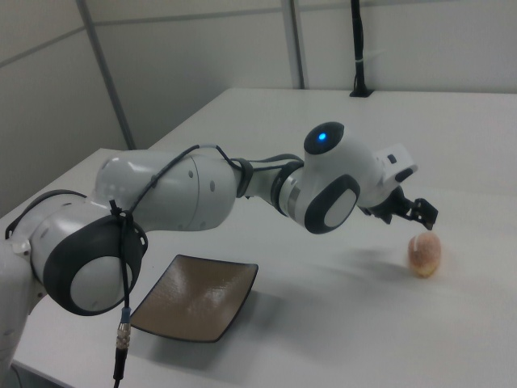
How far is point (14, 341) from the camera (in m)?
0.58
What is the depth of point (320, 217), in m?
0.78
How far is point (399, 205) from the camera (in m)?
0.90
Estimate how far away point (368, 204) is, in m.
0.87
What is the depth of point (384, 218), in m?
1.02
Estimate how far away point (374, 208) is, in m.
0.89
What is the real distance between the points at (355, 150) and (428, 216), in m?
0.24
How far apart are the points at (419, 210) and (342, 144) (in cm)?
23.9
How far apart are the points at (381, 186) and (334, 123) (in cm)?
14.5
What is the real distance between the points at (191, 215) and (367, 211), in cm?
47.7
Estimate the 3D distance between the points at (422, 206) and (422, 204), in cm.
0.5
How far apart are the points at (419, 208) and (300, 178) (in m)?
0.25
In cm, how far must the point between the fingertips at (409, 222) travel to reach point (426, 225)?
5.6
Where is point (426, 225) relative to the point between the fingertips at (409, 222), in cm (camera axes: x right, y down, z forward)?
1.5, 0.2, -5.5
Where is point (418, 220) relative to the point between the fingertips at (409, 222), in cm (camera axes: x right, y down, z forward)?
-0.5, -0.9, -7.1
